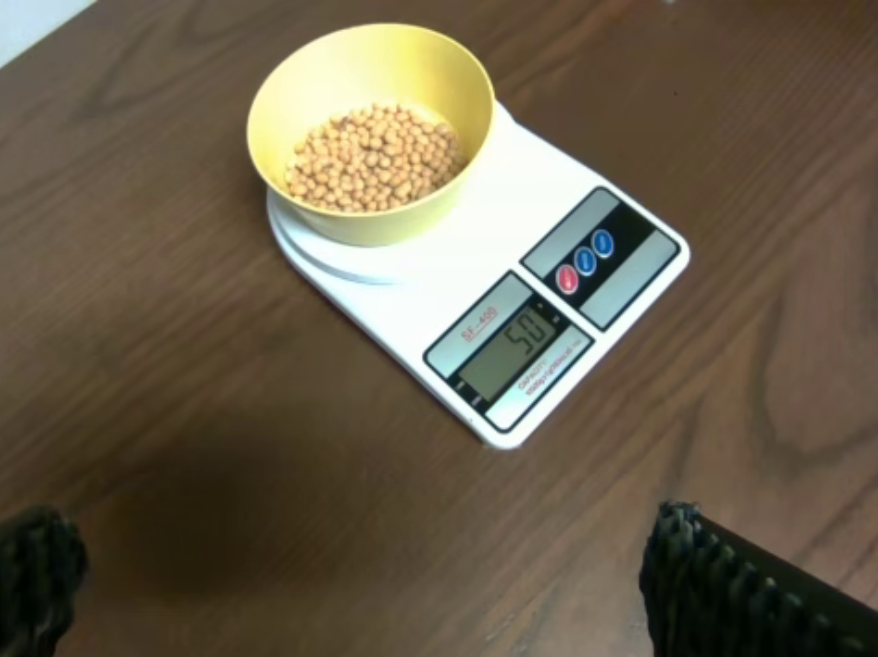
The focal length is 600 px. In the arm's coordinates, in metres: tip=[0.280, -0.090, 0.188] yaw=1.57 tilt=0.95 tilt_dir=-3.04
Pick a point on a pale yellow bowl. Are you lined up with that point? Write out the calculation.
Pale yellow bowl: pixel (373, 63)
Where the gripper would land, going straight down: (423, 612)
Offset right in the picture ≈ -0.014 m
Offset up in the picture ≈ 0.264 m
Picture right, in the arm's axes = (cos(yaw), sin(yaw)) = (cos(1.57), sin(1.57)) = (0.001, 1.000)
Picture up, in the arm's axes = (-sin(yaw), cos(yaw)) = (-1.000, 0.001)
Move = offset right × picture right + offset up × picture up = -0.014 × (0.001, 1.000) + 0.264 × (-1.000, 0.001) = (-0.264, -0.014) m
Goal = tip + move = (0.280, -0.090) + (-0.264, -0.014) = (0.016, -0.104) m
Length of the move = √((-0.264)² + (-0.014)²) = 0.264 m
Lined up (within 0.02 m)? 0.264 ≥ 0.02, so no
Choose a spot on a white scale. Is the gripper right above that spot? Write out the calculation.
White scale: pixel (497, 302)
Where the gripper would land, going straight down: (423, 612)
Offset right in the picture ≈ 0.043 m
Offset up in the picture ≈ 0.142 m
Picture right, in the arm's axes = (cos(yaw), sin(yaw)) = (cos(1.57), sin(1.57)) = (0.001, 1.000)
Picture up, in the arm's axes = (-sin(yaw), cos(yaw)) = (-1.000, 0.001)
Move = offset right × picture right + offset up × picture up = 0.043 × (0.001, 1.000) + 0.142 × (-1.000, 0.001) = (-0.142, 0.043) m
Goal = tip + move = (0.280, -0.090) + (-0.142, 0.043) = (0.138, -0.047) m
Length of the move = √((-0.142)² + 0.043²) = 0.148 m
Lined up (within 0.02 m)? 0.148 ≥ 0.02, so no
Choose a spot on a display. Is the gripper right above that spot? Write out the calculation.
Display: pixel (525, 335)
Where the gripper would land, going straight down: (423, 612)
Offset right in the picture ≈ 0.055 m
Offset up in the picture ≈ 0.124 m
Picture right, in the arm's axes = (cos(yaw), sin(yaw)) = (cos(1.57), sin(1.57)) = (0.001, 1.000)
Picture up, in the arm's axes = (-sin(yaw), cos(yaw)) = (-1.000, 0.001)
Move = offset right × picture right + offset up × picture up = 0.055 × (0.001, 1.000) + 0.124 × (-1.000, 0.001) = (-0.124, 0.055) m
Goal = tip + move = (0.280, -0.090) + (-0.124, 0.055) = (0.156, -0.035) m
Length of the move = √((-0.124)² + 0.055²) = 0.136 m
Lined up (within 0.02 m)? 0.136 ≥ 0.02, so no
